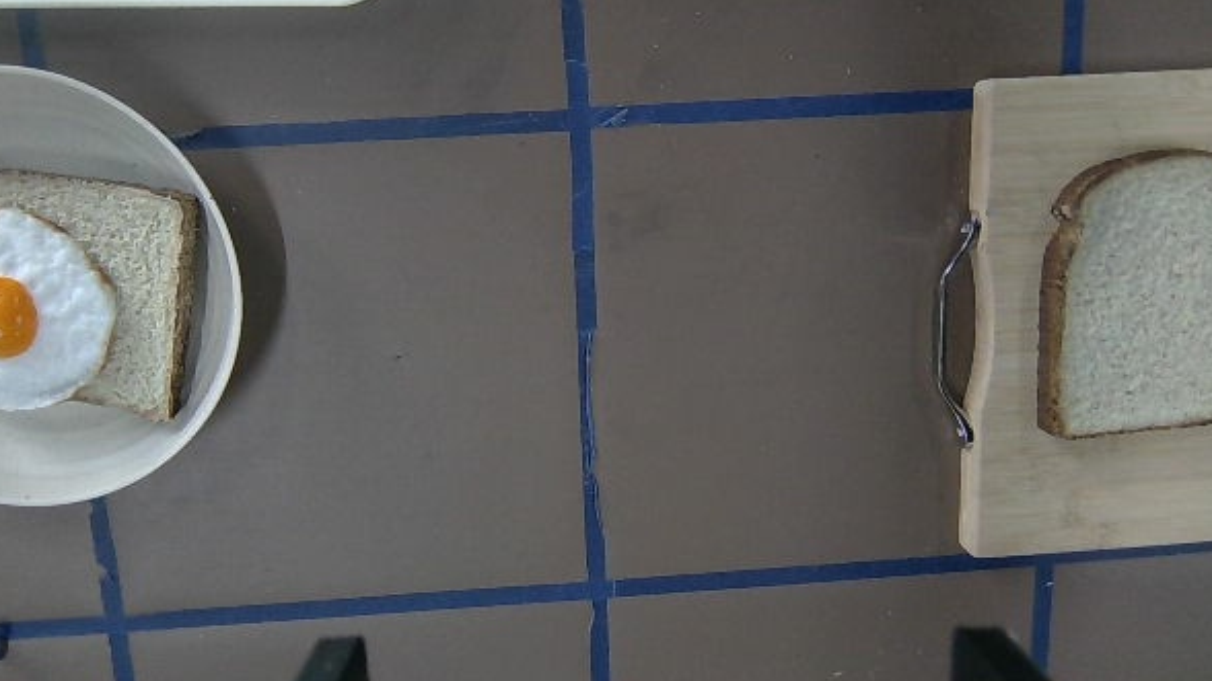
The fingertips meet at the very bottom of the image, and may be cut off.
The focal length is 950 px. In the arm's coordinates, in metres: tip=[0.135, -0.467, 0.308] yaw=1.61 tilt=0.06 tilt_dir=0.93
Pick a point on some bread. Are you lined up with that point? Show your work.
Bread: at (1138, 278)
Going straight down, the gripper lands at: (578, 344)
Error right in the picture ≈ 0.265 m
Error up in the picture ≈ 0.031 m
Picture right, in the arm's axes = (cos(yaw), sin(yaw)) = (cos(1.61), sin(1.61)) = (-0.039, 0.999)
Picture up, in the arm's axes = (-sin(yaw), cos(yaw)) = (-0.999, -0.039)
Move = error right × picture right + error up × picture up = 0.265 × (-0.039, 0.999) + 0.031 × (-0.999, -0.039) = (-0.041, 0.264) m
New position = tip + move = (0.135, -0.467) + (-0.041, 0.264) = (0.094, -0.203) m
Length of the move = √((-0.041)² + 0.264²) = 0.267 m
Lined up (within 0.02 m)? 0.267 ≥ 0.02, so no
